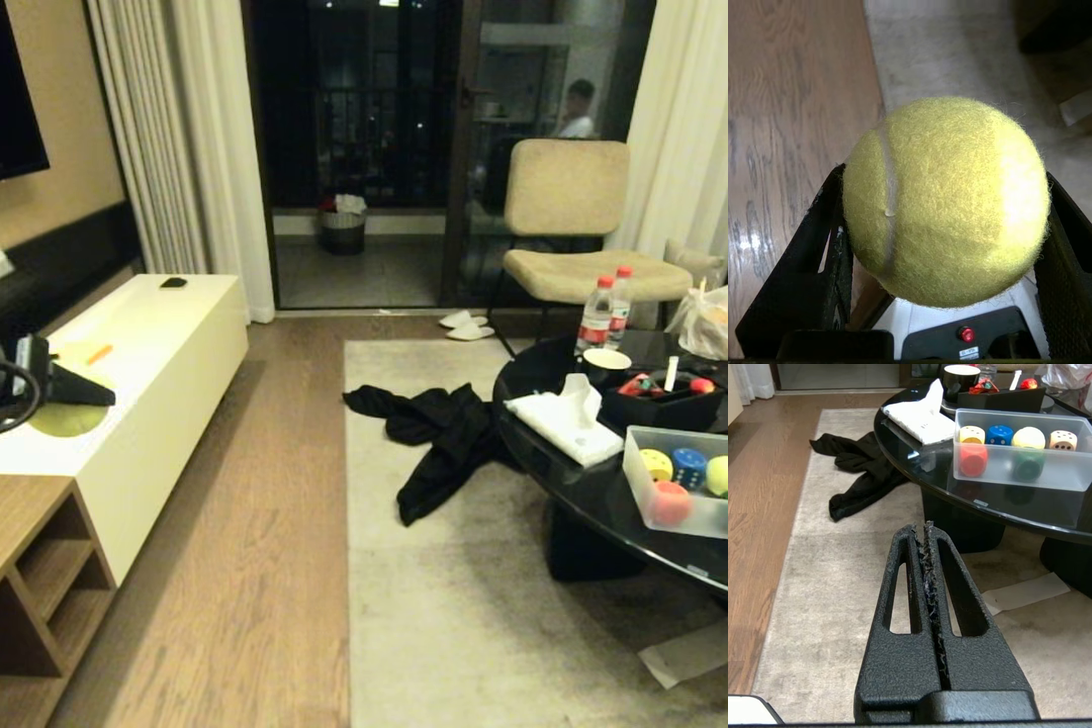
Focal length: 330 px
the point at (1023,537)-to-point at (789,469) depth gap:
302 mm
viewer distance to the dice at (999,434):
660 mm
measured depth of the point at (729,509):
1211 mm
farther target (the point at (844,496), the point at (846,633)):
the point at (844,496)
the point at (1004,381) depth:
1115 mm
the point at (890,502) depth:
1277 mm
